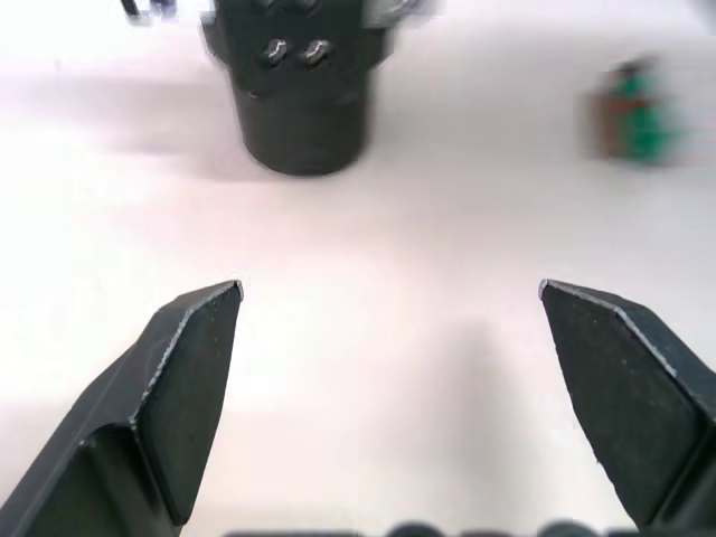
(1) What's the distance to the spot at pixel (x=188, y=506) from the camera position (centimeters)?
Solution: Looks like 7.0 centimeters.
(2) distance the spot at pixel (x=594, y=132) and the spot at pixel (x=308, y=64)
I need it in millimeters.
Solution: 118 millimeters or so.
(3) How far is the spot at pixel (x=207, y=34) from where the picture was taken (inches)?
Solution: Approximately 4.8 inches.
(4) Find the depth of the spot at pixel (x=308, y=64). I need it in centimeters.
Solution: 12.1 centimeters from the camera.
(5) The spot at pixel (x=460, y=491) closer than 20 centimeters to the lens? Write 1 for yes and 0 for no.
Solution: 1
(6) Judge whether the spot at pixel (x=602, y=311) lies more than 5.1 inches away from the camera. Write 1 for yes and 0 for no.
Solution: 0
